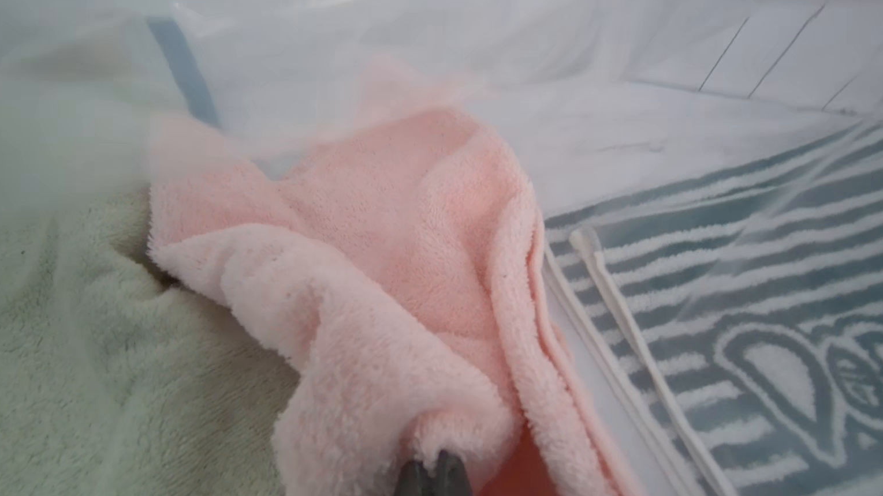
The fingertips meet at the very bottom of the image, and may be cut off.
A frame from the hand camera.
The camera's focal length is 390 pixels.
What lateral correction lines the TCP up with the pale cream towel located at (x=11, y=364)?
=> 17.6cm left, roughly.
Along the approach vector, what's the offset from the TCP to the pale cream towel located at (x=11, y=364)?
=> 6.2cm ahead.
